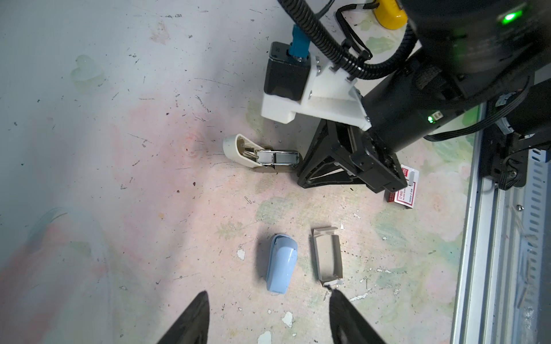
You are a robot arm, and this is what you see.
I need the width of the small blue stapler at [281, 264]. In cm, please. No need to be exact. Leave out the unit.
3

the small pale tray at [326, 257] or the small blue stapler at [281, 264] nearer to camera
small blue stapler

